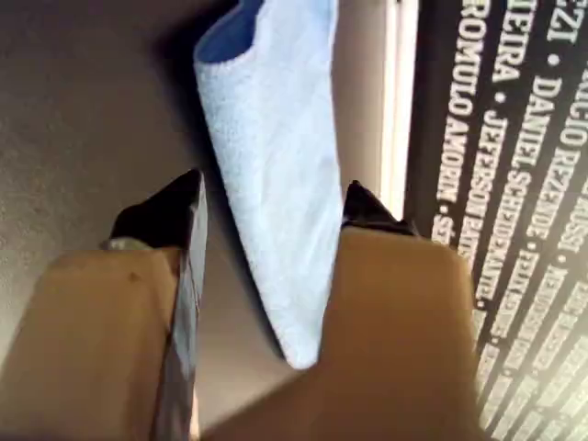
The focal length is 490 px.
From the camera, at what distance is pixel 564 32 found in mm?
486

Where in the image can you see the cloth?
[277, 120]
